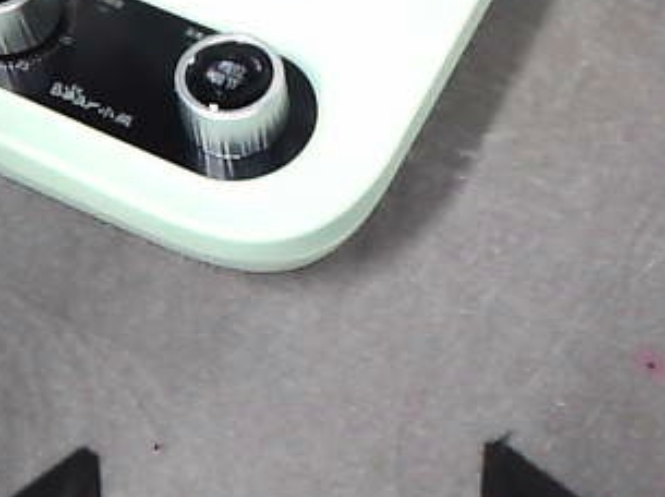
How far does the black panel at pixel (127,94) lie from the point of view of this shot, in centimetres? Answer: It's roughly 30.7 centimetres from the lens.
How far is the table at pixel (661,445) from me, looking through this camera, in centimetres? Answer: I'd say 31.4 centimetres.
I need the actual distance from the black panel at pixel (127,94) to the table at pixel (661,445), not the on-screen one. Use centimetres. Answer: It's about 20.1 centimetres.
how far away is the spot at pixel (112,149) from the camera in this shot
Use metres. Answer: It's roughly 0.298 metres from the lens.
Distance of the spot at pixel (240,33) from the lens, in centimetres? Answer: 29.7 centimetres from the camera.
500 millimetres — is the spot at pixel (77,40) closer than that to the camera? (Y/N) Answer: Y
